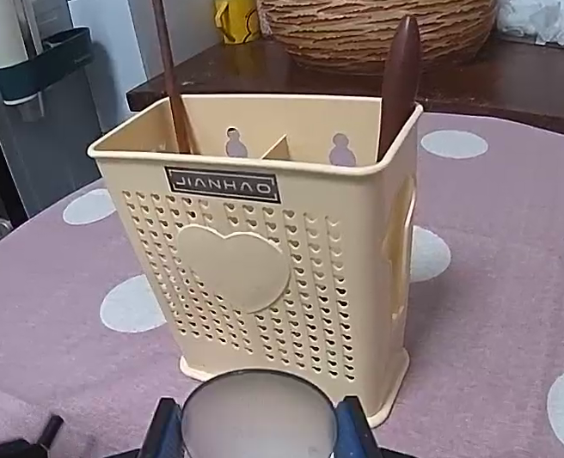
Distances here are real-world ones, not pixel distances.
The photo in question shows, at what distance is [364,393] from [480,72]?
2.016ft

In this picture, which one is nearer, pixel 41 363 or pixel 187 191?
pixel 187 191

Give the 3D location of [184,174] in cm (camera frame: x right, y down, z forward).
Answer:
(-4.0, -2.2, 21.3)

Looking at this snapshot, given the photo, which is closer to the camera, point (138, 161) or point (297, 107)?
point (138, 161)

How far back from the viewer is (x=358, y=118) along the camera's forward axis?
0.24 meters

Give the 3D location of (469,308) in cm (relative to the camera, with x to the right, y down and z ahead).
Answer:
(12.3, 5.0, 32.7)

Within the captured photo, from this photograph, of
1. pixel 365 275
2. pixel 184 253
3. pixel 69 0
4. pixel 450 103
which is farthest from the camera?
pixel 69 0

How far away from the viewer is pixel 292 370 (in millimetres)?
263

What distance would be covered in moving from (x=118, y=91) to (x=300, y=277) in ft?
2.86

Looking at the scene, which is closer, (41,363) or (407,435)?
(407,435)

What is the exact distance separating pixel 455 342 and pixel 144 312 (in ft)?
0.71

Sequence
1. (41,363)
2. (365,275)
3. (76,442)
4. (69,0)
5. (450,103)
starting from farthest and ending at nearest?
(69,0)
(450,103)
(41,363)
(76,442)
(365,275)

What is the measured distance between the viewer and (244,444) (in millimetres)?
113

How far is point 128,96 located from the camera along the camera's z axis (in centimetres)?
87.2

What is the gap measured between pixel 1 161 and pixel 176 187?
781 millimetres

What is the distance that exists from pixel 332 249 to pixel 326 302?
0.100 ft

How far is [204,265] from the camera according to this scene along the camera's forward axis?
0.794 feet

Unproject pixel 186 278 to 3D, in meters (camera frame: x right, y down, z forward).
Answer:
(-0.047, 0.024, 0.258)

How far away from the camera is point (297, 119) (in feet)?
0.83

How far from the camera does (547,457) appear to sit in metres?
0.23

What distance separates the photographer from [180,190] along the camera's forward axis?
0.22m

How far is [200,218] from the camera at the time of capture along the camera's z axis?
0.23m

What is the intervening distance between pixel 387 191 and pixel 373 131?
0.06 meters
